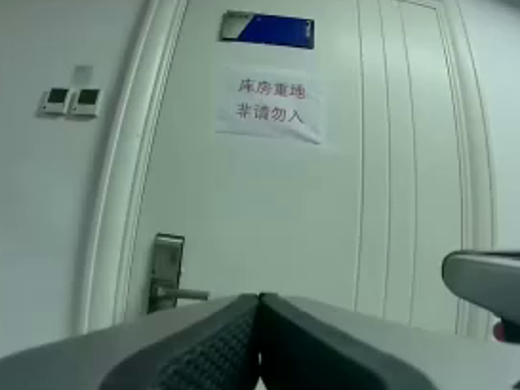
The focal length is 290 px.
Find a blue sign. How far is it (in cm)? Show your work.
Pixel: (267, 27)
Endpoints: (222, 25), (313, 34)
Size in pixels = sqrt((313 - 222)^2 + (34 - 25)^2) = 91 px
Real size ≈ 28.4 cm
Distance = focal length * real size / size in pixels = 290 * 28.4 / 91 = 90.5 cm
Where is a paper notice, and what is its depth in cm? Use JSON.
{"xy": [271, 109], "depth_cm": 77.1}
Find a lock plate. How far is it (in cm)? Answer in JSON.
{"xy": [170, 271], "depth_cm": 64.9}
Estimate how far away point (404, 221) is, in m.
0.688
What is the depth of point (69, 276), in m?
0.644
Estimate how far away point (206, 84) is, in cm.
79.2
